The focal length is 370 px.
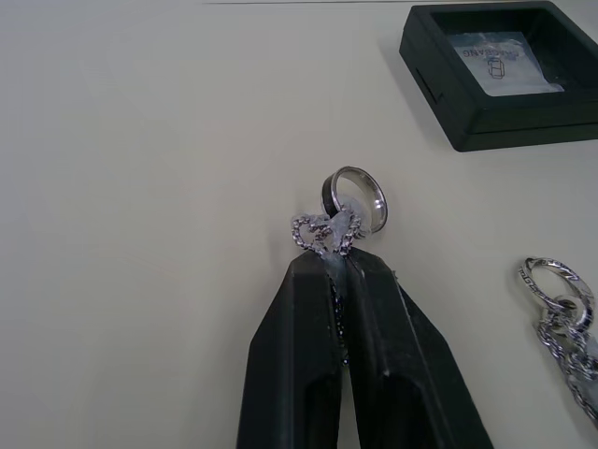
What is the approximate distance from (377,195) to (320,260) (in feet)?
0.121

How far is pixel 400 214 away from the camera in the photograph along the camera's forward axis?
119mm

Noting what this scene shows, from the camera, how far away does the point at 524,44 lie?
161mm

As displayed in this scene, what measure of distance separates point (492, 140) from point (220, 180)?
0.325 feet

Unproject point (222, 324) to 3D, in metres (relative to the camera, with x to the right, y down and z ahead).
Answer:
(-0.020, 0.027, 0.096)

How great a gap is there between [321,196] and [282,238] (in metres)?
0.017

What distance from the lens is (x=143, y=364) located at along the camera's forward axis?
0.090 metres

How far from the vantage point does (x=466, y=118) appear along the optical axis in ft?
0.418

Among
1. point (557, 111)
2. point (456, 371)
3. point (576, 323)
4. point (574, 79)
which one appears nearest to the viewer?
point (456, 371)

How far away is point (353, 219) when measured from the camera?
4.05 inches

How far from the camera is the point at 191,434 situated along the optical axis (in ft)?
0.269

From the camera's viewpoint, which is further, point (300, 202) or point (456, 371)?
point (300, 202)

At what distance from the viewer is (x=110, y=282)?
102 millimetres

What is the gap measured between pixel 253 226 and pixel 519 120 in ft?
0.325

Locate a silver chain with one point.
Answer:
(329, 233)

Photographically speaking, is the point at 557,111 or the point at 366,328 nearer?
the point at 366,328

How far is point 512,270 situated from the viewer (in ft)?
0.363

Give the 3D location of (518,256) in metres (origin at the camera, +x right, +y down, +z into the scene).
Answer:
(0.068, 0.011, 0.113)
